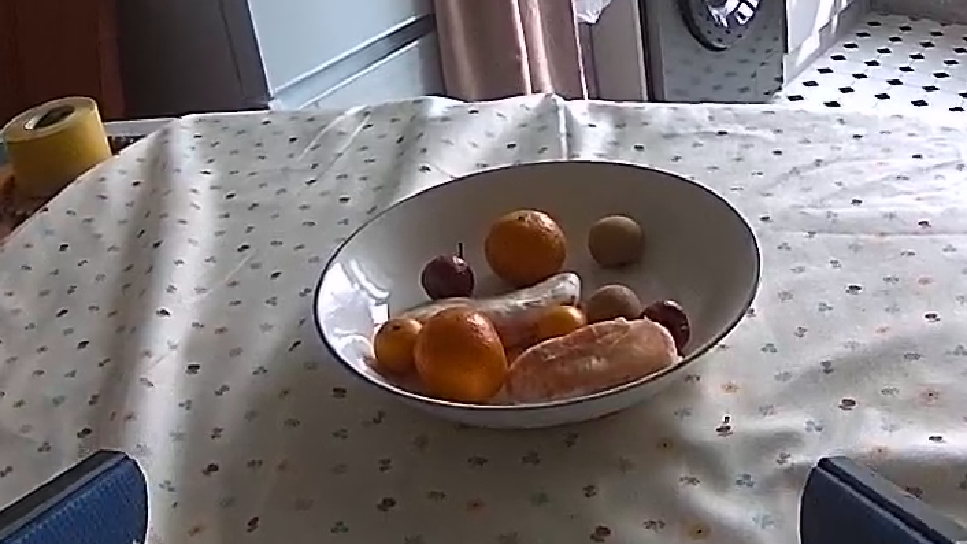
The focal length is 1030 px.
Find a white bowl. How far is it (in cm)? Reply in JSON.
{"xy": [701, 248], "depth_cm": 48.3}
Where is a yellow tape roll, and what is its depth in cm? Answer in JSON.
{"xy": [55, 144], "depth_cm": 71.1}
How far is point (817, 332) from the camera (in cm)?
44.9
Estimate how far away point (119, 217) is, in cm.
65.6
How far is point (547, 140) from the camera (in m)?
0.664
